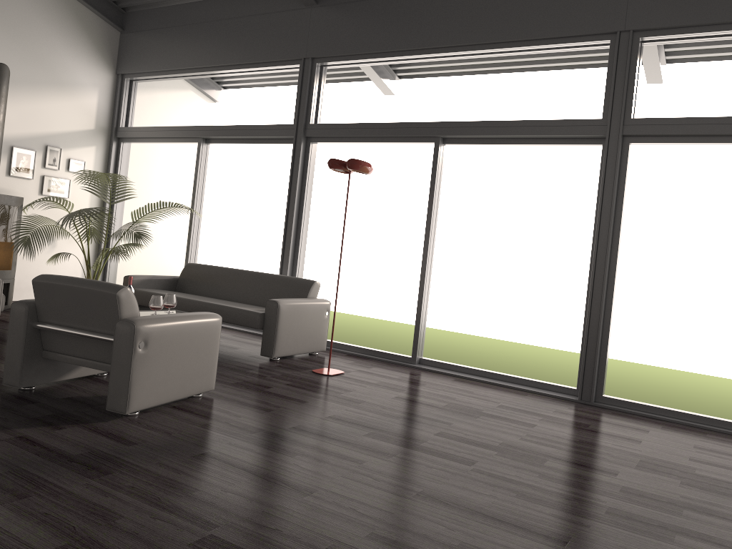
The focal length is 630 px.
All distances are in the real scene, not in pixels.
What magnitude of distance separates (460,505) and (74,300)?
7.83 feet

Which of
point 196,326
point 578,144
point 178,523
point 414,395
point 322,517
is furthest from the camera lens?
point 578,144

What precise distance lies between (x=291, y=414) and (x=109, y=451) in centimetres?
122

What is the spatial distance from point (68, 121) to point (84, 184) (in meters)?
0.87

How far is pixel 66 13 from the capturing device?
311 inches

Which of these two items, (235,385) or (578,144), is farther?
(578,144)

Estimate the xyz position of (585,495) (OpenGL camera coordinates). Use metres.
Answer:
(1.05, -1.17, -3.03)

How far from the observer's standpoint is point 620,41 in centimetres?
522

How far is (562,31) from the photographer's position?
545 cm

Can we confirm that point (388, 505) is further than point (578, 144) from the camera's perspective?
No

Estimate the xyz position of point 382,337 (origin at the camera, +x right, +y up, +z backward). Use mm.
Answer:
(212, -1097, -7984)

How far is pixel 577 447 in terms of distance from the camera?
3852mm

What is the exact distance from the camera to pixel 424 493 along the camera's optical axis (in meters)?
2.82

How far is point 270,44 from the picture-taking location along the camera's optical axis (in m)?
7.15

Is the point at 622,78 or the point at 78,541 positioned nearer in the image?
the point at 78,541

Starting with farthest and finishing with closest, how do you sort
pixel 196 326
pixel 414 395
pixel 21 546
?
pixel 414 395 → pixel 196 326 → pixel 21 546

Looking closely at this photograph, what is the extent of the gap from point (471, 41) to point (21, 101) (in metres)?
5.33

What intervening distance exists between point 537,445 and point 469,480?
0.90 m

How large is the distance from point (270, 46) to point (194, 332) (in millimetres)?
4317

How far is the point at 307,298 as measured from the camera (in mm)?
6004

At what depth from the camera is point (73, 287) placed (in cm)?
358

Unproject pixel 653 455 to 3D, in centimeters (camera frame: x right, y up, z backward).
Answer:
(174, -125, -384)

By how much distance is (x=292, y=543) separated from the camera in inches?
87.3
